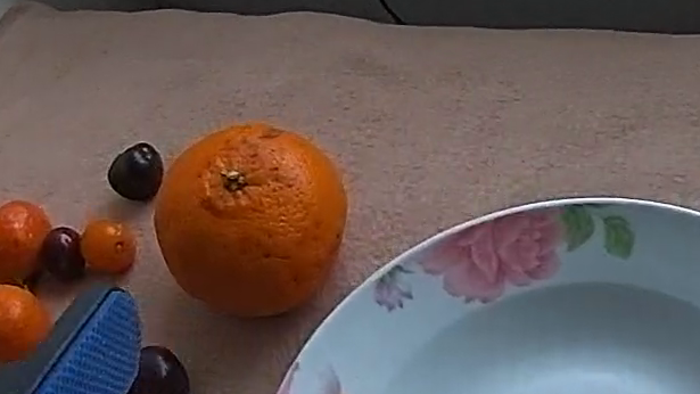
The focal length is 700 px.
Pulling a blind down over this picture from the top, which disappears first: the big orange seen at 250,211 or the dark cherry seen at 163,385? Answer: the big orange
Would the dark cherry seen at 163,385 be left of centre in a horizontally flipped copy of this image? Answer: no
Which side of the frame, left or right, is free of the dark cherry seen at 163,385? Answer: right
